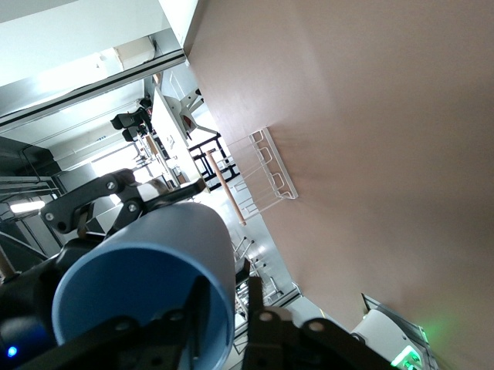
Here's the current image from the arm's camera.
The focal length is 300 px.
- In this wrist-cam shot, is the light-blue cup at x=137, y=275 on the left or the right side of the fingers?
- Left, I think.
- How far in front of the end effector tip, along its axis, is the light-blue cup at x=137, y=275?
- About 3.2 centimeters along the axis.
